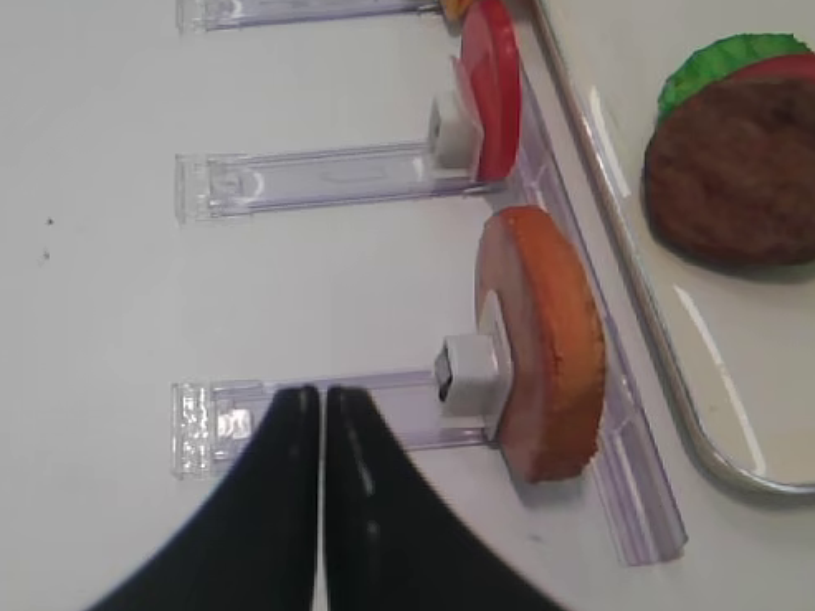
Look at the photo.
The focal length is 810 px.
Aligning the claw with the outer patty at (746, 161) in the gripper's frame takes 172 mm right and 22 mm down.
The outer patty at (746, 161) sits 271 mm from the gripper's fingertips.
